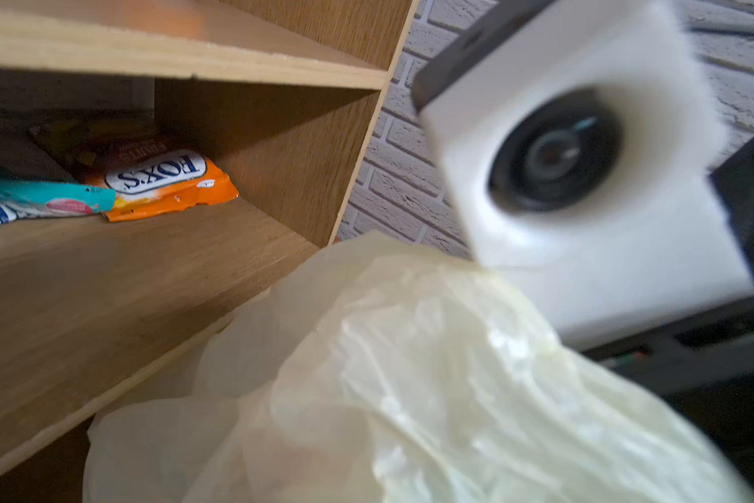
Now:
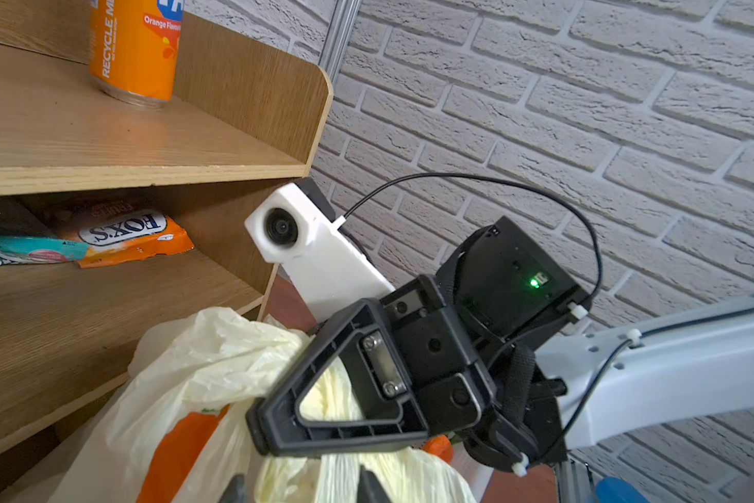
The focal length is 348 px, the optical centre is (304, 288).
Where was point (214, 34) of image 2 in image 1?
out of view
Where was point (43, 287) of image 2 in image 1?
[66, 245]
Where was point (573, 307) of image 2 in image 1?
moved
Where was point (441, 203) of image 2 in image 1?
hidden
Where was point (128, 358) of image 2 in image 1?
[173, 334]
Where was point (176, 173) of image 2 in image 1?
[229, 60]
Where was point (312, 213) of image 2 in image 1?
moved
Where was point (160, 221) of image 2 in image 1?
[199, 163]
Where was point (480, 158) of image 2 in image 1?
hidden
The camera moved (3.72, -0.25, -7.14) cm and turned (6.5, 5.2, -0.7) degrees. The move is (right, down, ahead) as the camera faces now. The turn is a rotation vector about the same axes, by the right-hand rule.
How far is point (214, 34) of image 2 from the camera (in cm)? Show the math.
Match in image 1: out of view, so can't triangulate
Estimated depth ~ 36.1 cm
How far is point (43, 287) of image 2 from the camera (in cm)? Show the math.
Match in image 1: (66, 245)
Lens distortion: small
With the camera's turn undone = (66, 245) rotated by (-6.5, -5.2, 0.7) degrees = (19, 280)
Parallax in x = 19 - 43 = -24 px
Pixels from centre = 19 - 304 = -285 px
Depth = (focal length * move right - pixels from centre * move ahead) / parallax = (348 * 3.72 - (-285) * (-7.14)) / (-24) = (1294.56 - 2034.9) / (-24) = -740.34 / (-24) = 30.8 cm
